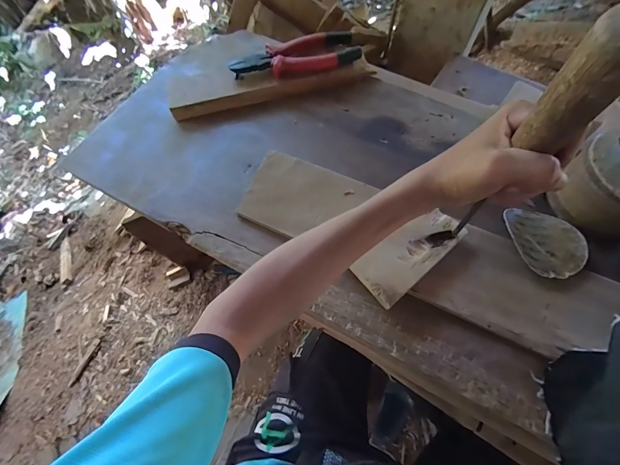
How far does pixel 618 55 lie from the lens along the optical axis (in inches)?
5.39

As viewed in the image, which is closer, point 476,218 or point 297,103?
point 476,218

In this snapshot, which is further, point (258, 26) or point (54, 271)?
point (54, 271)

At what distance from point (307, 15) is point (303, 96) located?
0.200m

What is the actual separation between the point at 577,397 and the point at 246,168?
43.7 centimetres

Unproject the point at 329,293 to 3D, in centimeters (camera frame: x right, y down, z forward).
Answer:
(2.2, 6.8, 37.1)

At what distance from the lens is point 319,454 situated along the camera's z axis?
42.2cm

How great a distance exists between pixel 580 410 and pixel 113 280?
1.497 metres

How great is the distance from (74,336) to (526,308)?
4.752 feet

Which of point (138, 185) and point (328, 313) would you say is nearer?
point (328, 313)

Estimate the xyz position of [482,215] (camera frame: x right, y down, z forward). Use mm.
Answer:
(208, -21, 399)

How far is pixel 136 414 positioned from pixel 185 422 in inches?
1.09

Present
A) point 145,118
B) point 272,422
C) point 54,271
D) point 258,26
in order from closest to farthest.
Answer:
point 272,422, point 145,118, point 258,26, point 54,271

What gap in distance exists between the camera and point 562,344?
324 mm

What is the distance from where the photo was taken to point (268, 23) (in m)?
0.601

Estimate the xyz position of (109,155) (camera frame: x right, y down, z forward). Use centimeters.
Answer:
(-28.1, -10.7, 46.3)

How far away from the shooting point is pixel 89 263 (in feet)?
5.422

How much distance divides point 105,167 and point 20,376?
1223mm

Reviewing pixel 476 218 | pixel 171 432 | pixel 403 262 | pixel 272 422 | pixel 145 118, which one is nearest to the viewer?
pixel 171 432

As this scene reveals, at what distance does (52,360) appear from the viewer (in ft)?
3.951

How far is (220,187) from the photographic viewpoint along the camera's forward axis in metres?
0.440

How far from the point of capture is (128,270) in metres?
1.343

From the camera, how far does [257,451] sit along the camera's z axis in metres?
0.432
